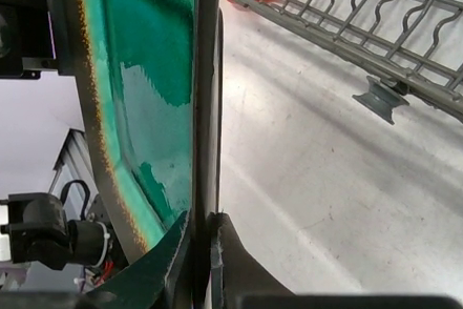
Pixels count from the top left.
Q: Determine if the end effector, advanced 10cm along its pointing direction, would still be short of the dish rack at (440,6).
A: Yes.
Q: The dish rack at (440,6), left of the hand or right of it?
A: Right!
